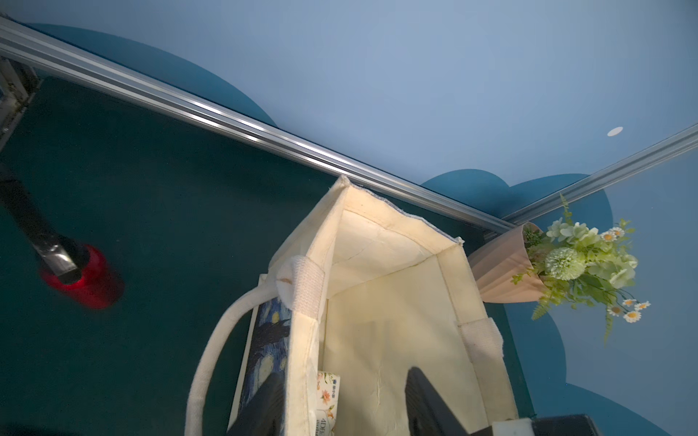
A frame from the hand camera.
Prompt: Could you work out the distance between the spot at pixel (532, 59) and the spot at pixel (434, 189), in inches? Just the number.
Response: 12.9

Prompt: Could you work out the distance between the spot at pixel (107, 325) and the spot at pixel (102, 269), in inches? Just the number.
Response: 3.9

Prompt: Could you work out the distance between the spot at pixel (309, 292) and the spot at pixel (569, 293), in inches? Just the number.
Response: 25.6

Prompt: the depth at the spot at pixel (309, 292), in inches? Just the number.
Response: 6.6

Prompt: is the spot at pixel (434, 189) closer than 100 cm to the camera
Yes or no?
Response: yes

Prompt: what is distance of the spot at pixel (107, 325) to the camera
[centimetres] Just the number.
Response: 30.5

